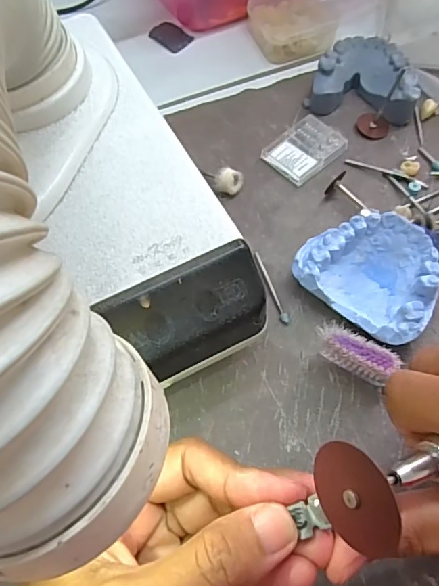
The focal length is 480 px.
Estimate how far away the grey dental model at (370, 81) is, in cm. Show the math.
Edges: (308, 94), (420, 94)
Physical size ≈ 7.4 cm
Apparent size = 420 - 308 = 112 px
Depth = focal length · physical size / apparent size = 480 · 7.4 / 112 = 31.7 cm
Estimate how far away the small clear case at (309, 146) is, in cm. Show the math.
Edges: (277, 172), (332, 127)
Physical size ≈ 4.5 cm
Apparent size = √((332 - 277)² + (172 - 127)²) = 71 px
Depth = focal length · physical size / apparent size = 480 · 4.5 / 71 = 30.4 cm
